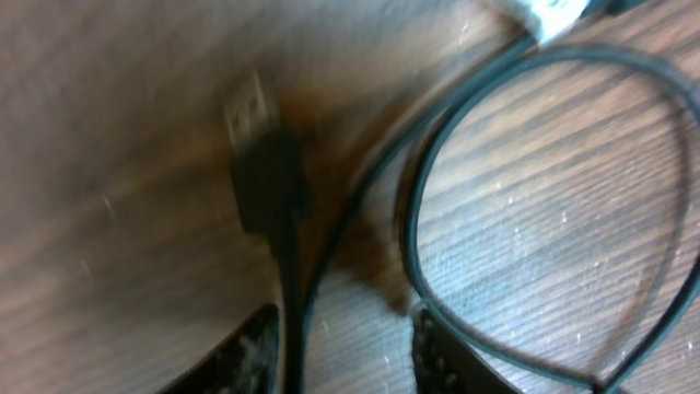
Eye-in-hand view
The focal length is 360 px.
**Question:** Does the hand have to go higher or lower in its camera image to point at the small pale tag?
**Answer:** Direction: up.

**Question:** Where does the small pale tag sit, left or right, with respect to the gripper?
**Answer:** It's right for the small pale tag.

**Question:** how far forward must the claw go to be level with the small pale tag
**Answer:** About 16 millimetres along the axis.

